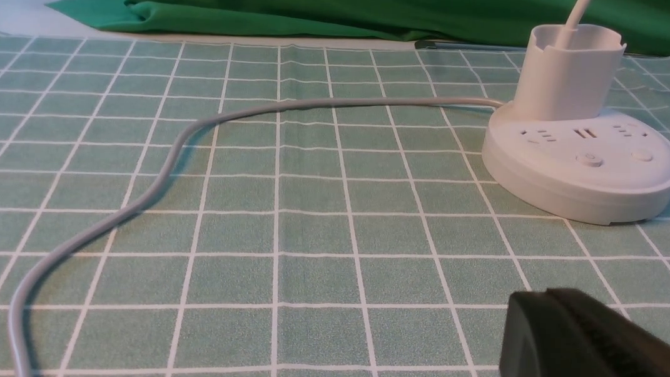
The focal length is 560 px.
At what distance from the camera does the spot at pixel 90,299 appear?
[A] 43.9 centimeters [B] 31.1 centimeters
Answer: B
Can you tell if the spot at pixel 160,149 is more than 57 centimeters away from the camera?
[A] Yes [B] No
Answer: B
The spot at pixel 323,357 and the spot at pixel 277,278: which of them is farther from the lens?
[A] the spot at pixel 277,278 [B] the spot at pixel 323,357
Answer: A
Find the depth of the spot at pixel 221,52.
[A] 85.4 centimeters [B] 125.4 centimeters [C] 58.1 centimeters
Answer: C
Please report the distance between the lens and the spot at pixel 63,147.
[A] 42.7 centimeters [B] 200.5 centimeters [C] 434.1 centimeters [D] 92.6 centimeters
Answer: A
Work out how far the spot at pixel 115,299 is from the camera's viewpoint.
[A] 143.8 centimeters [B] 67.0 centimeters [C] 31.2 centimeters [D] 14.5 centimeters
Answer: C
